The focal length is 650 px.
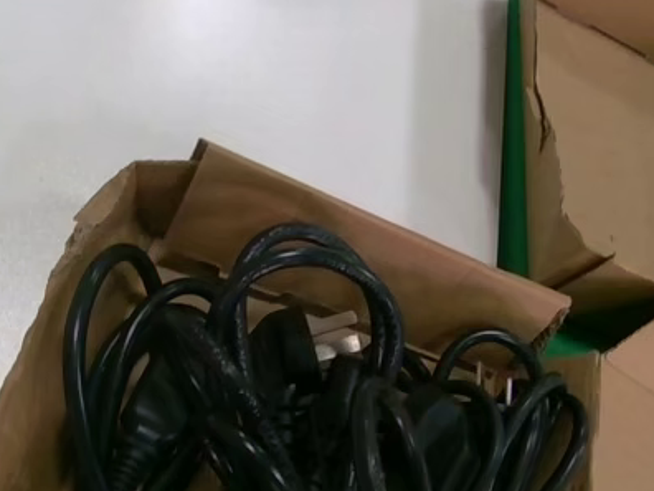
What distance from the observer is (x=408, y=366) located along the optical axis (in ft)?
0.930

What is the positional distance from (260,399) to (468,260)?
0.353 feet

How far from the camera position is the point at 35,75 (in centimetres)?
28.6

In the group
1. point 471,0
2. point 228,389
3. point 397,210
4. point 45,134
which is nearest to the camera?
point 228,389

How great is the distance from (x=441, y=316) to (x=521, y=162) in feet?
0.436

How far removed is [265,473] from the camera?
0.586ft

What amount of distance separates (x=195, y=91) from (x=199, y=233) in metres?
0.095

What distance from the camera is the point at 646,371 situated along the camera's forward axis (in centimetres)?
30.0

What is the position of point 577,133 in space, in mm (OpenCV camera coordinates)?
(157, -70, 418)

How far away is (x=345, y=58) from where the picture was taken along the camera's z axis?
36.9 centimetres

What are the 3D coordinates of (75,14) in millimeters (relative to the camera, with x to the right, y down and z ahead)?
(-120, -109, 309)

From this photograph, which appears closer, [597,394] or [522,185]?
[597,394]

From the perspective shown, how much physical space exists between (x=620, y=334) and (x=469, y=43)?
200mm

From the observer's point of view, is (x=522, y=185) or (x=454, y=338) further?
(x=522, y=185)

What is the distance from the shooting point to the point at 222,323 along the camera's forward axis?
8.26 inches

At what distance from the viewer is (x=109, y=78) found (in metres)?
0.302

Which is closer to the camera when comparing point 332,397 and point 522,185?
point 332,397

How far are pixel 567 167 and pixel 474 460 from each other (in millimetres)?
229

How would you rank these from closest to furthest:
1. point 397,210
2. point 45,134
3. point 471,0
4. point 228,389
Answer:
point 228,389 → point 45,134 → point 397,210 → point 471,0

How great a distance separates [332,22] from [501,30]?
0.421 ft

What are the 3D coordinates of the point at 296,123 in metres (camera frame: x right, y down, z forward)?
(-0.016, -0.062, 0.335)

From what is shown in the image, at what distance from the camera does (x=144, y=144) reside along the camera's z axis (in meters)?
0.294

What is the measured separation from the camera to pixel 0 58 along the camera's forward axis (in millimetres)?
282
